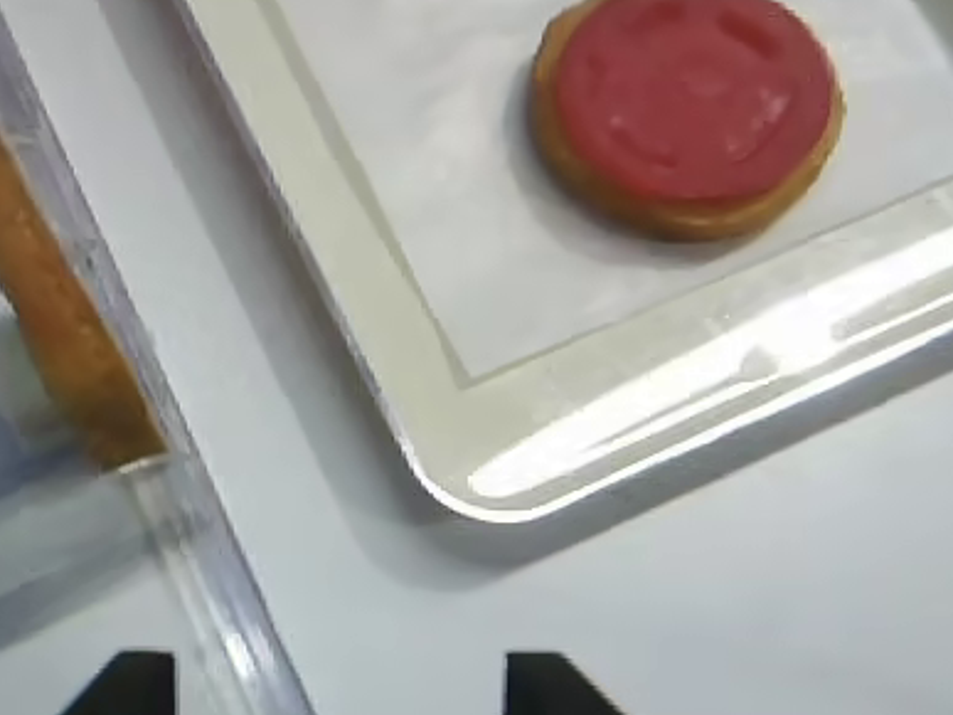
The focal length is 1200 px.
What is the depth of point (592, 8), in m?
0.39
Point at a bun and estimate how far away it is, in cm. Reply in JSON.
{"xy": [688, 89], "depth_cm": 37.9}
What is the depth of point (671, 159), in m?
0.37
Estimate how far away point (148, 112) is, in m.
0.41
